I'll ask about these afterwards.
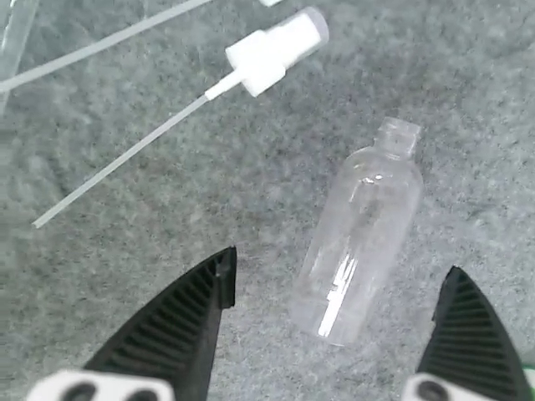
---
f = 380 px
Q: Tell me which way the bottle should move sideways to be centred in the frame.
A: Left
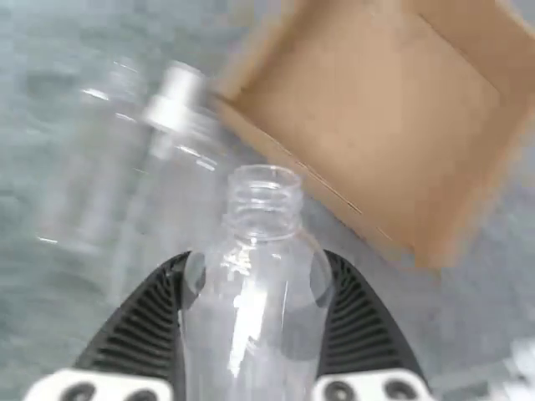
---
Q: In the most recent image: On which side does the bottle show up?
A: Left
